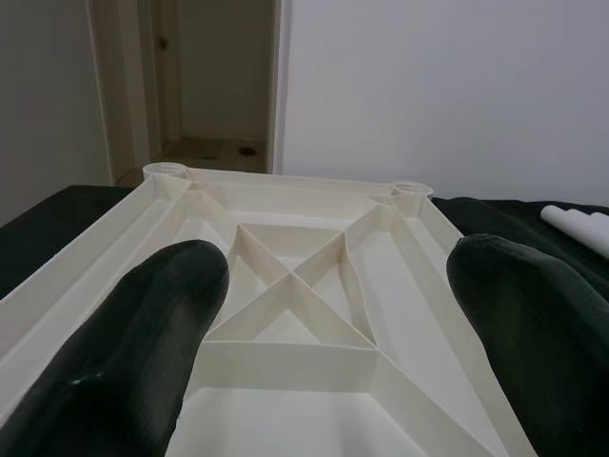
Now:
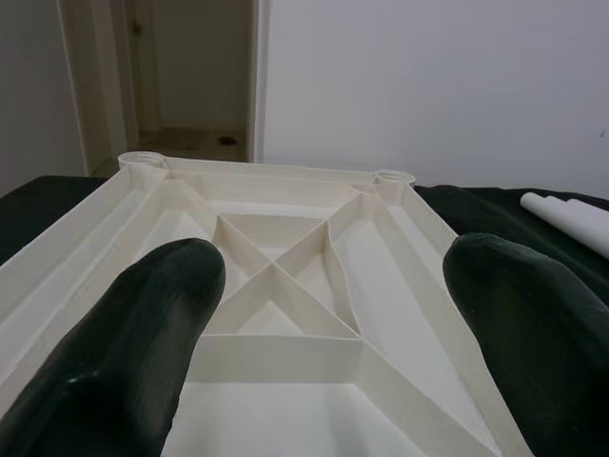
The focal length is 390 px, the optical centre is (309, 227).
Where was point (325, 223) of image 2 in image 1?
[343, 234]
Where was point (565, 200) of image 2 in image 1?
[589, 213]
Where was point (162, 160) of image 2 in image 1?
[185, 171]
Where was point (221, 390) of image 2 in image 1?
[238, 395]
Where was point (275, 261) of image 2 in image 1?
[293, 270]
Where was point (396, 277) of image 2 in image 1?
[412, 289]
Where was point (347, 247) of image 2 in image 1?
[364, 257]
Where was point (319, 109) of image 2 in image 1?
[337, 121]
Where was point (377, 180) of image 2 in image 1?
[394, 191]
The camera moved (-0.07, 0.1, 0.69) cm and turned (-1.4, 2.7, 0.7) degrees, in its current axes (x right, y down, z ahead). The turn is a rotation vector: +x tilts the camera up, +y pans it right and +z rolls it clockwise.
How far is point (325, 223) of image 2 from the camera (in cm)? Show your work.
Same point in image 1: (343, 234)
Lens distortion: small
With the camera's turn undone = (343, 234) rotated by (1.4, -2.7, -0.7) degrees = (325, 224)
Parallax in y = 224 - 223 = 1 px, too small to triangulate
Depth ~ 35.9 cm
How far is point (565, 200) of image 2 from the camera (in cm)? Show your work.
Same point in image 1: (589, 213)
Lens distortion: small
With the camera's turn undone = (589, 213) rotated by (1.4, -2.7, -0.7) degrees = (562, 201)
Parallax in x = 562 - 565 = -3 px, too small to triangulate
Depth ~ 57.6 cm
